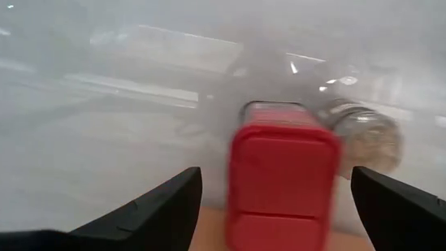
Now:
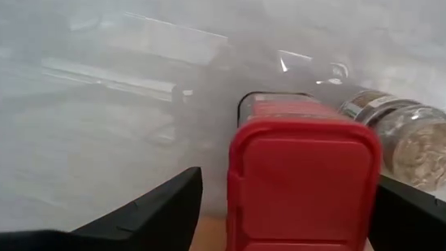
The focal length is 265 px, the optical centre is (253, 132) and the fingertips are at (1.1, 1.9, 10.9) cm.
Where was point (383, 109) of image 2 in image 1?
[344, 114]
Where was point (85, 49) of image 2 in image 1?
[107, 61]
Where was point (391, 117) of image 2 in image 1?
[345, 121]
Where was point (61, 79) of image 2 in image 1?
[85, 89]
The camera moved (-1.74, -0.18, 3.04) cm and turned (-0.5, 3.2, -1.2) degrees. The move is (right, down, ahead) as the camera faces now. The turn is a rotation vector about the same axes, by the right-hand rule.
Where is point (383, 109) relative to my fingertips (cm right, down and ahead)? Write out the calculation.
In image 1: (344, 114)
Lens distortion: small
Corrected for the turn = (344, 114) rotated by (0.5, -3.2, 1.2) degrees = (328, 114)
Shift in x = 328 - 383 = -55 px
Pixels from centre = 328 - 253 = 75 px
Depth = (focal length · move right - pixels from centre · move ahead) / shift = (265 · (-1.74) - 75 · 3.04) / (-55) = (-461.1 - 228) / (-55) = -689.1 / (-55) = 12.5 cm
Right of the camera = (x - centre x) · depth / focal length = (383 - 253) · 12.5 / 265 = 6.1 cm
Down from the camera = (y - centre y) · depth / focal length = (109 - 132) · 12.5 / 265 = -1.1 cm
Offset = (right, down, depth) - fingertips = (6.1, -1.1, 12.5) - (1.1, 1.9, 10.9) = (5.0, -3.0, 1.6) cm
Would closing now pinch that exact spot? no
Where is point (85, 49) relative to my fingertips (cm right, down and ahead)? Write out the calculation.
In image 1: (107, 61)
Lens distortion: small
Corrected for the turn = (107, 61) rotated by (0.5, -3.2, 1.2) degrees = (88, 53)
Shift in y = 53 - 49 = 4 px, too small to triangulate
Depth ≈ 14.9 cm
Right of the camera = (x - centre x) · depth / focal length = (85 - 253) · 14.9 / 265 = -9.4 cm
Down from the camera = (y - centre y) · depth / focal length = (49 - 132) · 14.9 / 265 = -4.7 cm
Offset = (right, down, depth) - fingertips = (-9.4, -4.7, 14.9) - (1.1, 1.9, 10.9) = (-10.5, -6.6, 4.0) cm
Would closing now pinch that exact spot? no
